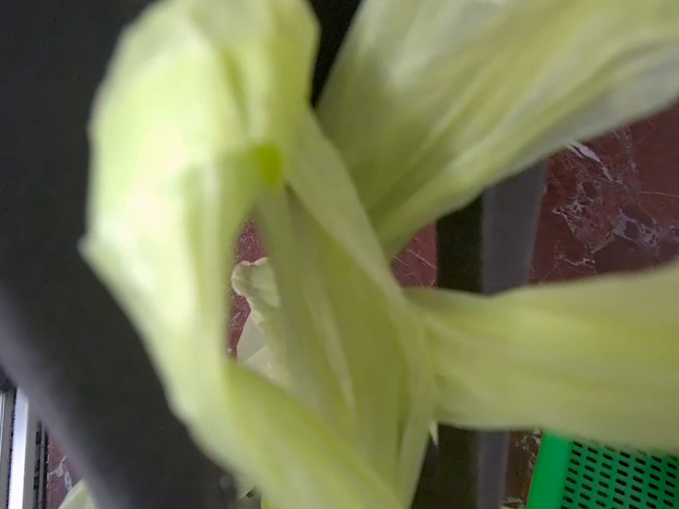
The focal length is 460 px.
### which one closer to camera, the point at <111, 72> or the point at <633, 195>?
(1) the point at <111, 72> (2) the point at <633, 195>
1

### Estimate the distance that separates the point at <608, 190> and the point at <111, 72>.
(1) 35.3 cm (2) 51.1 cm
2

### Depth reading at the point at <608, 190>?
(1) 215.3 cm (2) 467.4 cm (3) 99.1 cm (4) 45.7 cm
4

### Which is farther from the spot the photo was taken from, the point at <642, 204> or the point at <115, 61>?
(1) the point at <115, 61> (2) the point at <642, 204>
2

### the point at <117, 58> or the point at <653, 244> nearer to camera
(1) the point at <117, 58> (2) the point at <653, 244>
1

